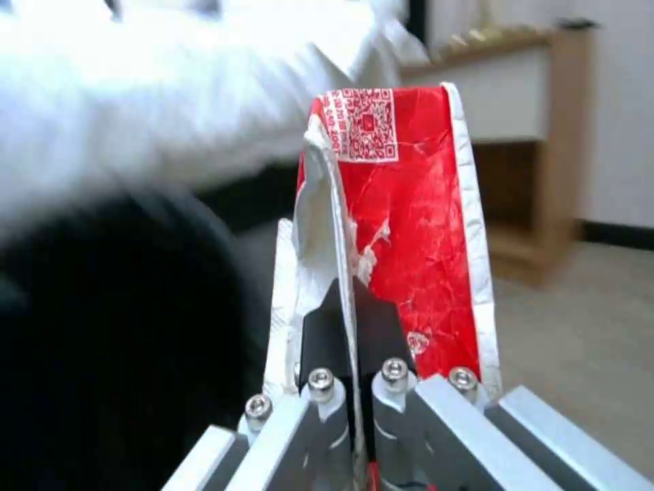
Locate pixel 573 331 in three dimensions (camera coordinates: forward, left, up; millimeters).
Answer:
(659, -489, -137)

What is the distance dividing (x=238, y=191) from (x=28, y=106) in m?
0.369

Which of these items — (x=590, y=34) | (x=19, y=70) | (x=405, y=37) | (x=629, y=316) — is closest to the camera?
(x=19, y=70)

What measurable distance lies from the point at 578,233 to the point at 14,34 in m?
1.282

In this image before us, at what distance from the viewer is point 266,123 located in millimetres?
722

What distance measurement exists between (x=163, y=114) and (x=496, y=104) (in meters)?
0.701

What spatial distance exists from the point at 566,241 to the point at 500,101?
16.46 inches

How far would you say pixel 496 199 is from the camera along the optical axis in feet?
3.382

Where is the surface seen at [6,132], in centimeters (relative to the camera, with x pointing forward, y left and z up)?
(44.7, 43.5, 10.9)

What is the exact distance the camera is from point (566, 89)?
0.830 meters

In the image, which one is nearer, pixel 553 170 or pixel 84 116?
pixel 84 116

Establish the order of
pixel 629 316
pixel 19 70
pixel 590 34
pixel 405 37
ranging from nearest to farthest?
pixel 19 70, pixel 629 316, pixel 590 34, pixel 405 37

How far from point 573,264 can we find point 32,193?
1168mm

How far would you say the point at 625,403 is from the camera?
19.77 inches

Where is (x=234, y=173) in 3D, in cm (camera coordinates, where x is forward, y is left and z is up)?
(73.0, 20.4, 10.9)

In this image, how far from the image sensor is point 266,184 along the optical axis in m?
0.804

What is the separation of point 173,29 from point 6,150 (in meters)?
0.296

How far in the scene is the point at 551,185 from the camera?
0.833 meters

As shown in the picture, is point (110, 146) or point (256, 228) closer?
point (110, 146)

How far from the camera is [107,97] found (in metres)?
0.518

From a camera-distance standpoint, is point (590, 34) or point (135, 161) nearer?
point (135, 161)

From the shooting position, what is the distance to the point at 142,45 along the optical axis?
1.849 ft

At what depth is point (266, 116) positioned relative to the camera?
719mm
